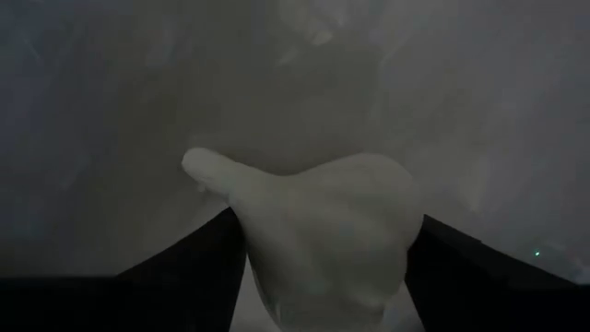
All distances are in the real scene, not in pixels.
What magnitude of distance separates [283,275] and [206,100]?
0.06 m

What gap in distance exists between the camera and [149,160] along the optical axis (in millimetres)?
101

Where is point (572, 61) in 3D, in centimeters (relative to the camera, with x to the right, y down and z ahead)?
(11.1, -4.4, 11.9)

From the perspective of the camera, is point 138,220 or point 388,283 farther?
point 138,220

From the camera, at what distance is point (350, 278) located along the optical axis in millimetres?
81

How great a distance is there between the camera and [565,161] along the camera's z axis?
148 mm

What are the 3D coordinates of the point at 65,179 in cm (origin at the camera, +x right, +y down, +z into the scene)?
(-7.7, 0.3, 9.8)

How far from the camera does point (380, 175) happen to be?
0.276ft

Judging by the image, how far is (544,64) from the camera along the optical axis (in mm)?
117

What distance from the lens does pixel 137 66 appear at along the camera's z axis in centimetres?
8.7

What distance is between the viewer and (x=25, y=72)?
0.08 metres

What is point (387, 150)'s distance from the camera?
12.1 cm

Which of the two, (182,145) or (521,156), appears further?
(521,156)

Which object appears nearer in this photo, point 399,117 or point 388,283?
point 388,283

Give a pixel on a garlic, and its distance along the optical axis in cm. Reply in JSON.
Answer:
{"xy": [322, 230], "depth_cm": 8.1}

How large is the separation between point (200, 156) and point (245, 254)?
0.120ft

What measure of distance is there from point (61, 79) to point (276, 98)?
62mm

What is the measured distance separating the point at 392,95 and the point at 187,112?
0.07m
